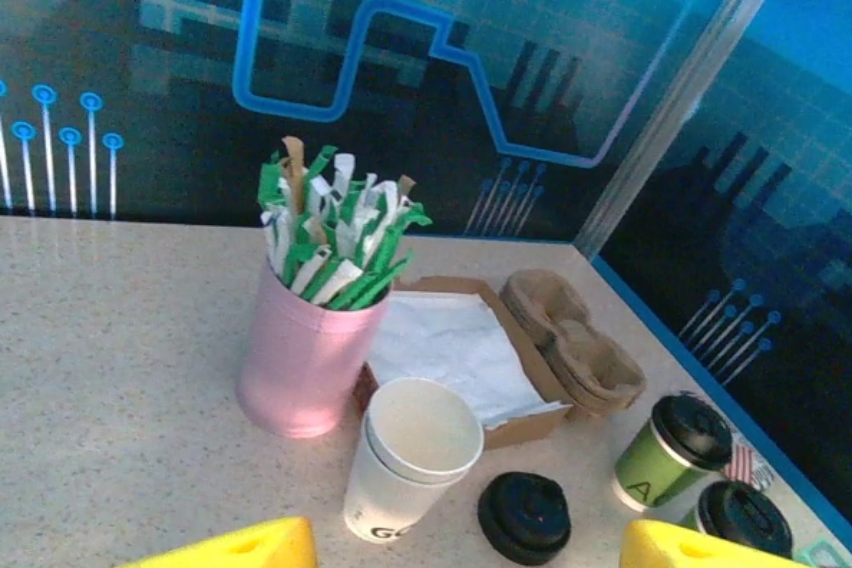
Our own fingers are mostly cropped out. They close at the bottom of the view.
Along the tool axis, the plain white paper cup at (425, 433) sits beyond the tool tip by 30 cm.
Measured at the fingertips, my distance to the black lid at (524, 519) is 43 cm.
Measured along the approach axis, the fingertips are short of the pink cup at (307, 350) by 31 cm.
The plain white paper cup at (425, 433) lies to the gripper's left.
The lateral move that lines the hand up with the pink cup at (307, 350) is 12 cm left.
